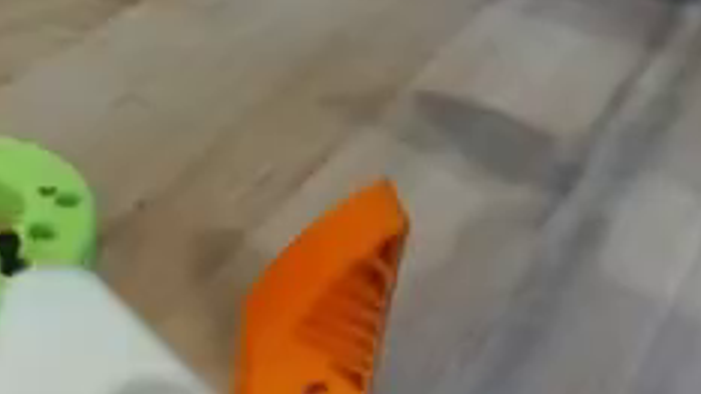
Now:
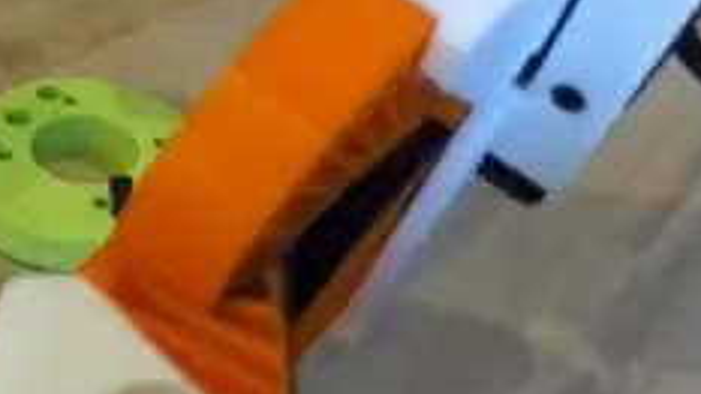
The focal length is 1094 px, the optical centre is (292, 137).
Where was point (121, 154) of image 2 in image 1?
[6, 209]
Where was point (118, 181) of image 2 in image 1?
[5, 238]
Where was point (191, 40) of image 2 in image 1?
[71, 80]
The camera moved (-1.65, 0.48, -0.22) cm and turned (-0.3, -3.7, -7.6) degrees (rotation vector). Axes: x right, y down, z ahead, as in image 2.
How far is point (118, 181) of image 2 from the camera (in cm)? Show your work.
Same point in image 1: (5, 238)
Lens distortion: small
With the camera's turn undone = (5, 238) rotated by (0.3, 3.7, 7.6) degrees = (69, 197)
Shift in x = 69 − 118 = -49 px
Pixels from centre = 69 − 292 = -223 px
Depth = (focal length × move right − pixels from centre × move ahead) ÷ shift = (1094 × (-1.65) − (-223) × (-0.22)) ÷ (-49) = (-1805.1 − 49.06) ÷ (-49) = -1854.16 ÷ (-49) = 37.8 cm
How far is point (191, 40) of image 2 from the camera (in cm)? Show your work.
Same point in image 1: (71, 80)
Lens distortion: small
With the camera's turn undone = (71, 80) rotated by (0.3, 3.7, 7.6) degrees = (153, 51)
Shift in x = 153 − 191 = -38 px
Pixels from centre = 153 − 292 = -139 px
Depth = (focal length × move right − pixels from centre × move ahead) ÷ shift = (1094 × (-1.65) − (-139) × (-0.22)) ÷ (-38) = (-1805.1 − 30.58) ÷ (-38) = -1835.68 ÷ (-38) = 48.3 cm
